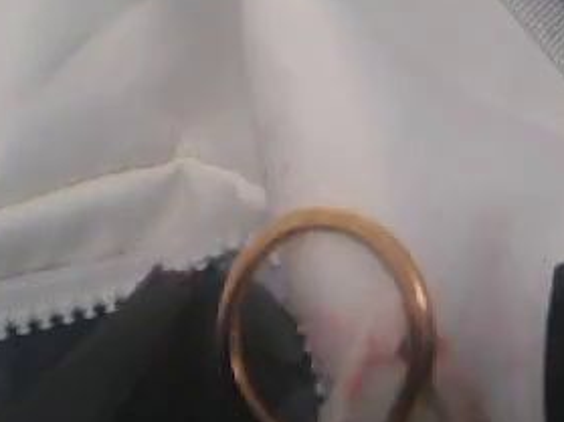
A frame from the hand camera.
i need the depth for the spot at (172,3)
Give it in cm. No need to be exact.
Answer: 16 cm
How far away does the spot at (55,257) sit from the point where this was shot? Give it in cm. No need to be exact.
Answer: 17 cm
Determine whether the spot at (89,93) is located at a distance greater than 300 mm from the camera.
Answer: nope
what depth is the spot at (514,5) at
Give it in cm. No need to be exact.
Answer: 16 cm
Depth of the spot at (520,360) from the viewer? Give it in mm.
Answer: 134 mm
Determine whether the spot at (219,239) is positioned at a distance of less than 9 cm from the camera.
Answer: nope
